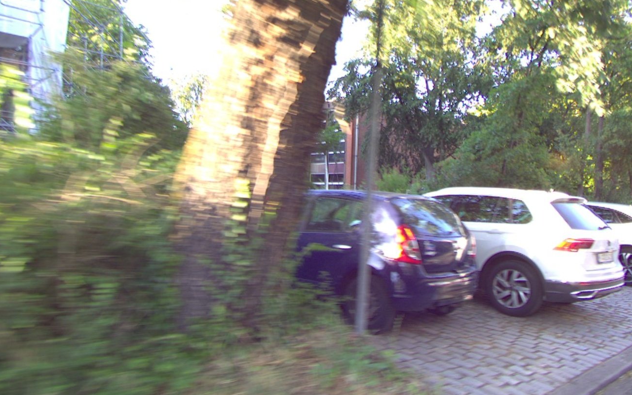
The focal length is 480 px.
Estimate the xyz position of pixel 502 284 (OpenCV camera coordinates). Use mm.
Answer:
(2510, 1125, 6610)

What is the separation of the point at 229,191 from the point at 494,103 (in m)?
15.1

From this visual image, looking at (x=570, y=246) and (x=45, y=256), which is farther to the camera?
(x=570, y=246)

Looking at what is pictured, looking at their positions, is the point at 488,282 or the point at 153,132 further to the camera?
the point at 488,282

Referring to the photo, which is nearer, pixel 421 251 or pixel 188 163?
pixel 188 163

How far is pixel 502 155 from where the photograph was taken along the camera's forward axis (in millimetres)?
14605

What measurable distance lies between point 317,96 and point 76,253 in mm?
1926

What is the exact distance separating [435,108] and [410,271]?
23829 millimetres

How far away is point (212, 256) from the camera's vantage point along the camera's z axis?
3077 mm

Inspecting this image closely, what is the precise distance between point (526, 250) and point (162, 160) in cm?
482

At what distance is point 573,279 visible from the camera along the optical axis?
5998 millimetres

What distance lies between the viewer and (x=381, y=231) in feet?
17.0

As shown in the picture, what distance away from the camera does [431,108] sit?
90.5 ft

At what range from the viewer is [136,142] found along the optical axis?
11.3ft

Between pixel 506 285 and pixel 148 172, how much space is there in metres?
5.04

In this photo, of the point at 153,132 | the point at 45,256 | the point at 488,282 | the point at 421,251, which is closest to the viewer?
the point at 45,256

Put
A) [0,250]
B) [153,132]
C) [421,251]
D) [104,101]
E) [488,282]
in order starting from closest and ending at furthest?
[0,250] → [153,132] → [421,251] → [104,101] → [488,282]

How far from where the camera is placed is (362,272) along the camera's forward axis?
539cm

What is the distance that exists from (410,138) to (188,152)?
26618mm

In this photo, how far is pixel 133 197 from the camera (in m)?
4.05

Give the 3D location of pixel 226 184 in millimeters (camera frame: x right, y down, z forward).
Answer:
(-580, -81, 3112)

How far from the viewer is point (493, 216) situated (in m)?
6.75

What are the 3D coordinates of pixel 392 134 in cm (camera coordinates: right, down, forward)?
(505, -399, 3223)
